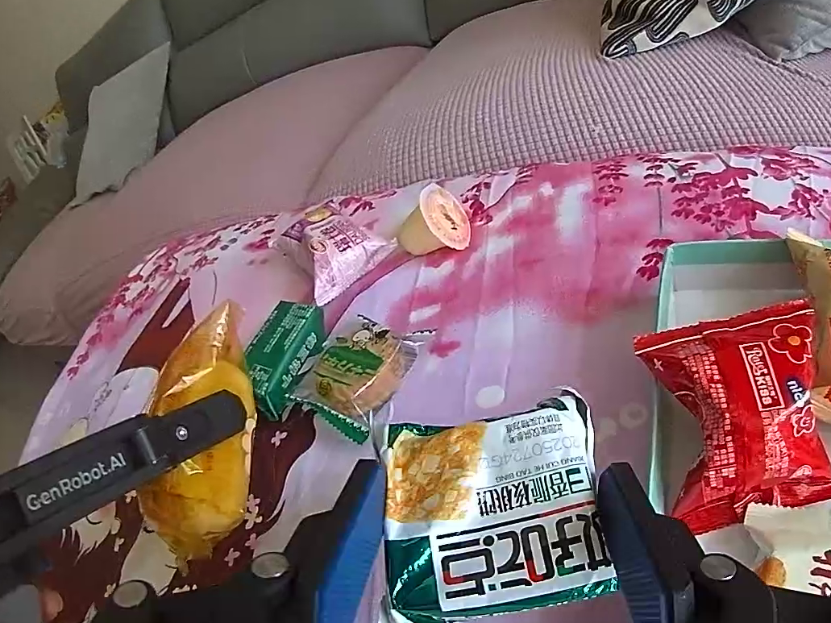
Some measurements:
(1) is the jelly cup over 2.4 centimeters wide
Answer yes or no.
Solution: yes
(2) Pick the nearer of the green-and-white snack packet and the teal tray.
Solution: the green-and-white snack packet
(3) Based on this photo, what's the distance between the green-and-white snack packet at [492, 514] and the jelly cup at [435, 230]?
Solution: 22.4 centimeters
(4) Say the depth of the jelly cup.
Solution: 30.3 centimeters
